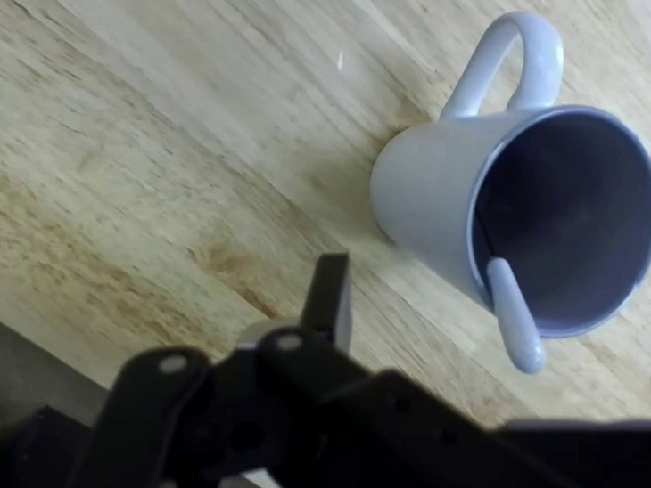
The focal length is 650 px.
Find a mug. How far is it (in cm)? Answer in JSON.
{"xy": [516, 195], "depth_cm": 32.9}
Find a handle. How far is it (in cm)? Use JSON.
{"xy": [540, 79], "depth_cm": 24.3}
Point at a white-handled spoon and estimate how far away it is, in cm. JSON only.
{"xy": [513, 313], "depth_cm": 20.6}
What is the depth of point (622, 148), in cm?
24.6
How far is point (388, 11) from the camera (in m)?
0.33
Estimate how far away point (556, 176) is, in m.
0.30
